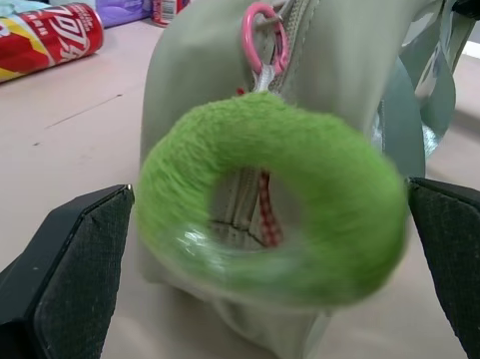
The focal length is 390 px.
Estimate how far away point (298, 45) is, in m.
0.12
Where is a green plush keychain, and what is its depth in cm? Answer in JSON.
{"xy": [345, 250], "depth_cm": 8.6}
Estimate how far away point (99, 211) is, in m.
0.08
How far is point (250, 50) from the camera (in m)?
0.12
